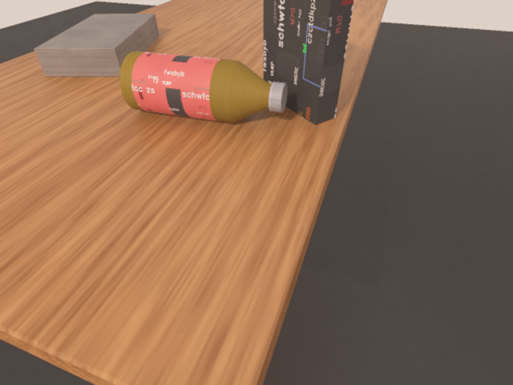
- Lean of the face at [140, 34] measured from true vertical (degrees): 0
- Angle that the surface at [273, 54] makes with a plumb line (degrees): 0
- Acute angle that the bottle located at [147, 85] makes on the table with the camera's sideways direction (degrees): 17
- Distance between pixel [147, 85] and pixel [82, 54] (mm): 192
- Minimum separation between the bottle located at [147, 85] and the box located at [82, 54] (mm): 97
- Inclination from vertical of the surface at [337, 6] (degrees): 0
